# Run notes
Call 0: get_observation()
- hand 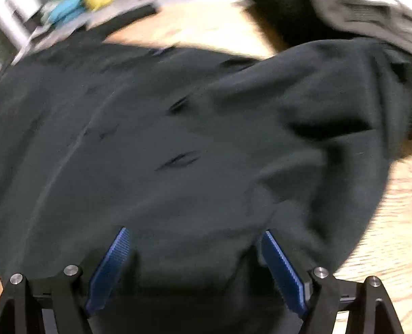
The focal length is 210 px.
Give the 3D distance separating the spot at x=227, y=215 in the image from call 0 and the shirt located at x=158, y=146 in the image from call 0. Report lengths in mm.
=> 80
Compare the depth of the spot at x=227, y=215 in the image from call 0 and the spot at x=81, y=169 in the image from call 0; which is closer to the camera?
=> spot at x=227, y=215 in the image from call 0
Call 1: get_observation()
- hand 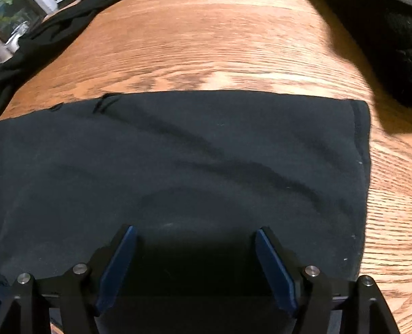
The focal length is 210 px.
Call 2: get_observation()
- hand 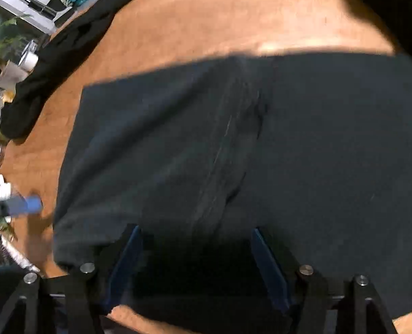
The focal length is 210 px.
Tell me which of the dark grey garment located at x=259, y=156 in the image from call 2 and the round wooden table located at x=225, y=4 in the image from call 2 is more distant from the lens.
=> round wooden table
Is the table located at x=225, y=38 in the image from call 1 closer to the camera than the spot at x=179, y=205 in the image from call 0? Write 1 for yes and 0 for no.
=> 0
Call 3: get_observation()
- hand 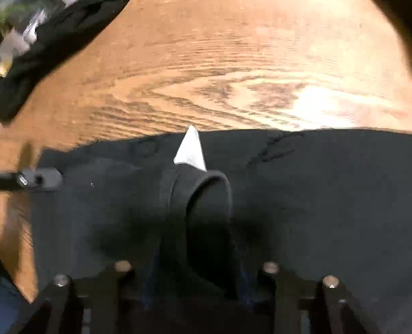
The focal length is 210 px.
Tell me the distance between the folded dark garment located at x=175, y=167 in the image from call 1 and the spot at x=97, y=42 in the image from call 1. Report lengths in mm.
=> 279
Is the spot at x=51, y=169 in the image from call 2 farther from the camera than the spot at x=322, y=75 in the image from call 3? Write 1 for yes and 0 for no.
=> 1
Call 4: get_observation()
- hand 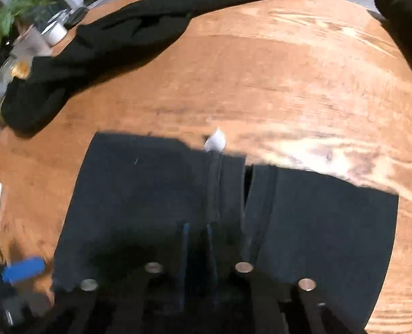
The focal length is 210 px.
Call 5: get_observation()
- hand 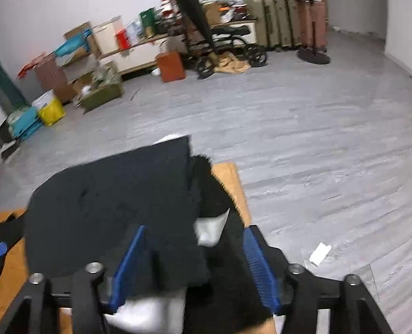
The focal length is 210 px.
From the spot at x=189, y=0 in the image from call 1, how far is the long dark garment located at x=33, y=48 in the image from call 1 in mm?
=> 304
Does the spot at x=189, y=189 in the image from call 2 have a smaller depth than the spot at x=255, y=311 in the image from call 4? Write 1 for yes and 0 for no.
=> 0
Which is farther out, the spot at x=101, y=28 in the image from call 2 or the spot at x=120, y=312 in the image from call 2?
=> spot at x=101, y=28 in the image from call 2
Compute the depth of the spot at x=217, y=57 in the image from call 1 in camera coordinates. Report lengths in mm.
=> 202
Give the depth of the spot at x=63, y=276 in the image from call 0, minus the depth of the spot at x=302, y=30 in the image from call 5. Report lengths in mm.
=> -1896
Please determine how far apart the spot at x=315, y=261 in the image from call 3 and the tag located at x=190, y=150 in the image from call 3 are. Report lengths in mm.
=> 106
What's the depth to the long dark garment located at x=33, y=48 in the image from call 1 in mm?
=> 240
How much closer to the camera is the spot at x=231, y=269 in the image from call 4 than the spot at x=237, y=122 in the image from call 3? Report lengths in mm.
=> 62
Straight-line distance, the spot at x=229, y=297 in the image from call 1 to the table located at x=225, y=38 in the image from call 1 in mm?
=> 255
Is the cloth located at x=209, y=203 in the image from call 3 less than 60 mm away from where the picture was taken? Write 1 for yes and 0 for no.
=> 0
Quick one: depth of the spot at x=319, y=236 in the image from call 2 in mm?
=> 135
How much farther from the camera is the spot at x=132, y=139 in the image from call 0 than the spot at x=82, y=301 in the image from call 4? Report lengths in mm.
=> 126
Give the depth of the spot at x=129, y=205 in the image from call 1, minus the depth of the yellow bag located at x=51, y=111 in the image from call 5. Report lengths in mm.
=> -1730
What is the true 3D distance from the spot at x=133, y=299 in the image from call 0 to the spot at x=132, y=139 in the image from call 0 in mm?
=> 130
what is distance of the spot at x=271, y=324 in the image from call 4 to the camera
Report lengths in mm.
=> 45
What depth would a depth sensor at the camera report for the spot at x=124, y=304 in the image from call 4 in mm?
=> 52
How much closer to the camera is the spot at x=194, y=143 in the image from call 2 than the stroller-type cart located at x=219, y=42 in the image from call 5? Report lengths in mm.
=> 1635
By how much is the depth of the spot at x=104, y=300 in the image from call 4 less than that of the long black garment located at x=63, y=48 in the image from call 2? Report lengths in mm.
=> 228
